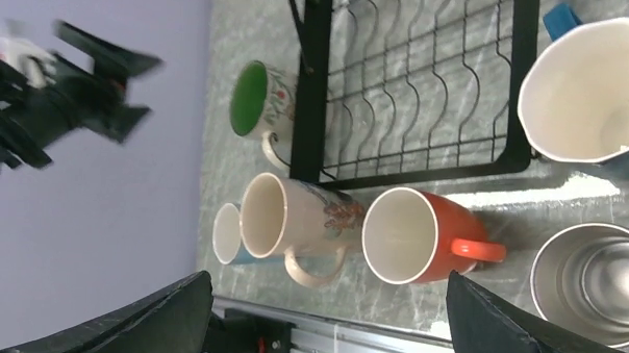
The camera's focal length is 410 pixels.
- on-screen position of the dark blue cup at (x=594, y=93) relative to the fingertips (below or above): above
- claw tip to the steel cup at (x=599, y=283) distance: 9.9 inches
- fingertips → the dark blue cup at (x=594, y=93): 10.0 inches
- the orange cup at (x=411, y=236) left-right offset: right: 2.9 inches
